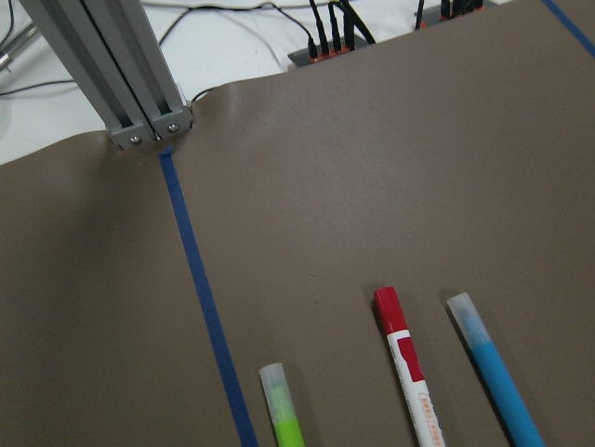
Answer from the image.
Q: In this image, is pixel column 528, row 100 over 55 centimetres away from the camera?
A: no
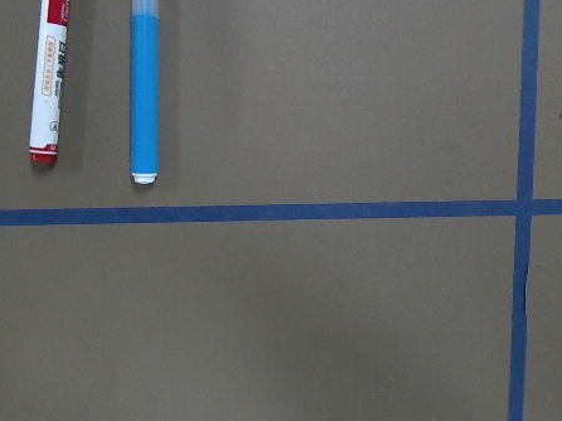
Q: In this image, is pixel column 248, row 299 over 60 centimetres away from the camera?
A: no
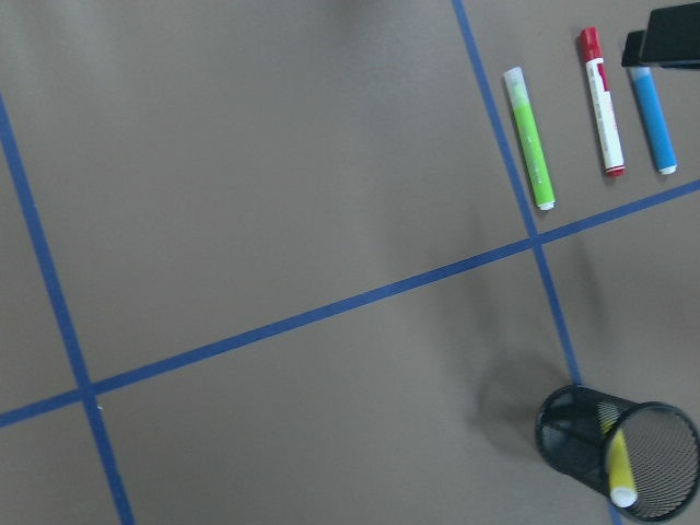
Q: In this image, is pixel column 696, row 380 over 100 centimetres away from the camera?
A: no
